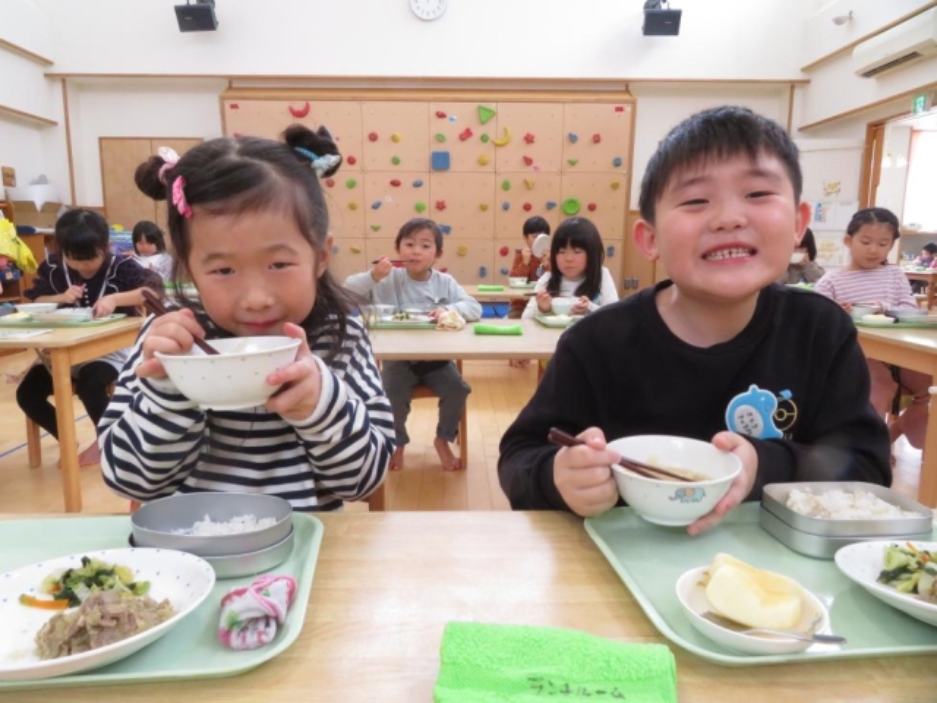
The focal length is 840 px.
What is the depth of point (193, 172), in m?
0.888
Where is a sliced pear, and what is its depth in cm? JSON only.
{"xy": [753, 593], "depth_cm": 58.4}
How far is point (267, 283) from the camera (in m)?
0.860
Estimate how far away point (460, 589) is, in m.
0.643
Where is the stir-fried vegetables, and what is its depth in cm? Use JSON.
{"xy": [84, 585], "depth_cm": 62.7}
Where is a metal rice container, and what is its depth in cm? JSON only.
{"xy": [218, 510], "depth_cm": 74.6}
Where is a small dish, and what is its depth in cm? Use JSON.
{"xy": [748, 640], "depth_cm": 55.2}
